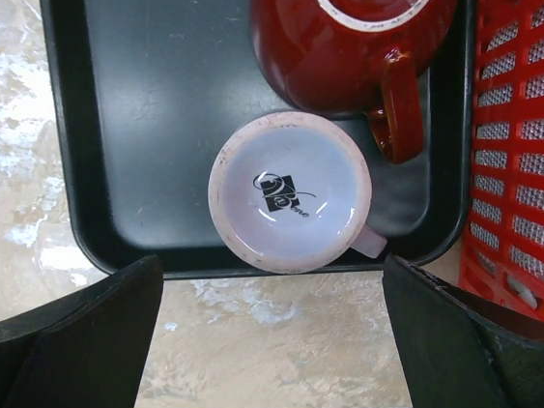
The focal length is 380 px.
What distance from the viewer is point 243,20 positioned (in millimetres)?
236

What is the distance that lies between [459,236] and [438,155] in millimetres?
53

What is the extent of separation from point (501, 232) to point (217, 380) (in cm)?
20.8

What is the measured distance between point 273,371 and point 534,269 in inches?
7.07

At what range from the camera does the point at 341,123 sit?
0.242m

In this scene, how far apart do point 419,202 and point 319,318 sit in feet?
0.341

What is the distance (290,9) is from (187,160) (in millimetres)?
113

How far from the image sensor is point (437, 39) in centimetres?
17.8

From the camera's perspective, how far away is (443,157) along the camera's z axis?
0.236 m

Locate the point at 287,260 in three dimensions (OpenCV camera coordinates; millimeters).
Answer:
(6, 23, 156)

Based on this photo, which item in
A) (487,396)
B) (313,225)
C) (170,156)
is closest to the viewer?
(487,396)

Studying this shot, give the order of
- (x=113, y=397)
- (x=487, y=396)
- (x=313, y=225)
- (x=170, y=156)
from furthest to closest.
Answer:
(x=170, y=156) > (x=313, y=225) > (x=113, y=397) > (x=487, y=396)

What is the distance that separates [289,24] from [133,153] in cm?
12.8

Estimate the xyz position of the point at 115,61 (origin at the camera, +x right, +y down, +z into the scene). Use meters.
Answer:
(-0.097, -0.088, 0.239)

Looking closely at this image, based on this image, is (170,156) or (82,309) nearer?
(82,309)

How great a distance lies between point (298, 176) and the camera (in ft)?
0.518

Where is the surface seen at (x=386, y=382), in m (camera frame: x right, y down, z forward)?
(0.083, 0.129, 0.268)

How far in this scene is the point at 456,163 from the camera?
22.7 cm

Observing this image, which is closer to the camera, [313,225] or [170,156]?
[313,225]

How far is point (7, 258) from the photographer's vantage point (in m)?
0.257

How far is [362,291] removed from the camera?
0.849 ft

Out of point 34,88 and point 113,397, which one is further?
point 34,88

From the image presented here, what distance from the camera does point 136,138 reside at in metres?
0.245
